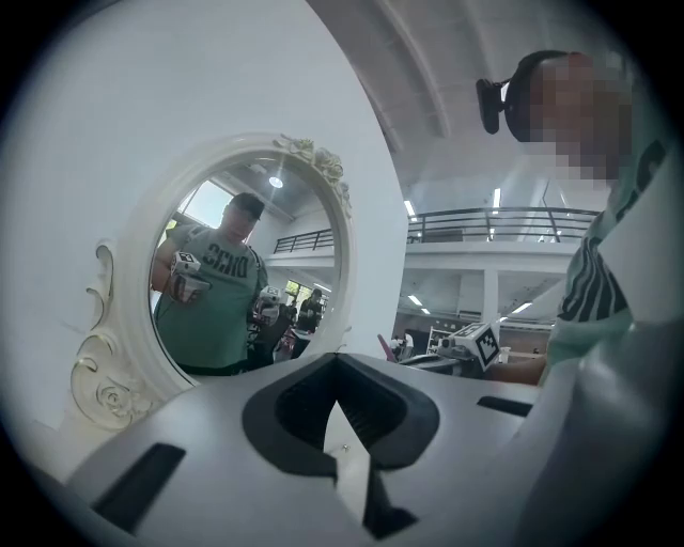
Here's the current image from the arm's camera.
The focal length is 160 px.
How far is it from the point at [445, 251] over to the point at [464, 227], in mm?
roughly 941 millimeters

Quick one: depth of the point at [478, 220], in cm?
Maybe 272.9 centimeters.

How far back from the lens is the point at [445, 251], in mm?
Around 2615 millimeters.

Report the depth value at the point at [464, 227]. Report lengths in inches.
The depth is 111.7 inches.

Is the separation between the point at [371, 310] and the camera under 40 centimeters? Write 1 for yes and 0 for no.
0

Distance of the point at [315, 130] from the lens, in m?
It's 0.372 meters away.

